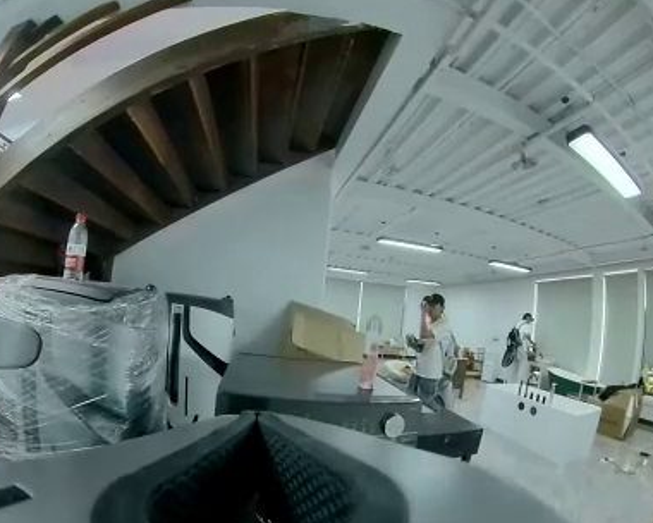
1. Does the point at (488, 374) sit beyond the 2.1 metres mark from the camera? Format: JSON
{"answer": true}
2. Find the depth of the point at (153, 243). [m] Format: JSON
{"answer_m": 1.74}
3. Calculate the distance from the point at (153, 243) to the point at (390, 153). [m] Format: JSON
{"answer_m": 2.30}
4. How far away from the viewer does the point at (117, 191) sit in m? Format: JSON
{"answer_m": 1.12}
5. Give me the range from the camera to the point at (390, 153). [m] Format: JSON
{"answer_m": 2.51}
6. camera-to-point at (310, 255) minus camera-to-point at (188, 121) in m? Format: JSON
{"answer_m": 1.10}
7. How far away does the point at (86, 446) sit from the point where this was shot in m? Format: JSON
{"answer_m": 0.41}
